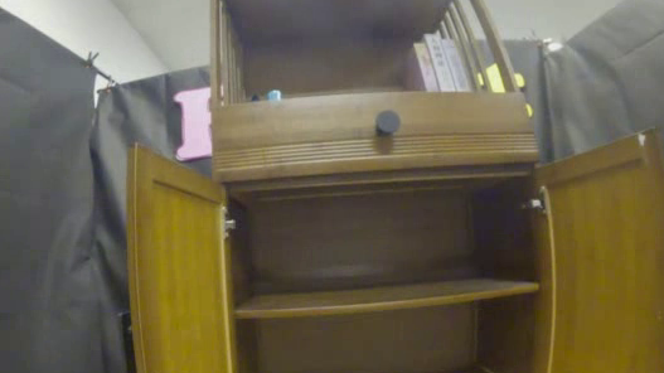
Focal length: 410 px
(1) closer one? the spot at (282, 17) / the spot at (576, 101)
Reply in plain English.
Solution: That's the spot at (282, 17).
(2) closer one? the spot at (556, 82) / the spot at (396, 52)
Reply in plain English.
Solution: That's the spot at (396, 52).
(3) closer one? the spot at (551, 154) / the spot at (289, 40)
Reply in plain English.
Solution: That's the spot at (289, 40).
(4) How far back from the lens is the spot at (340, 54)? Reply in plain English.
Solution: 82.7 centimeters or so.
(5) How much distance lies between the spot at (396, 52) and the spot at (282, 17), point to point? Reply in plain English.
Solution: About 25.3 centimeters, straight-line.
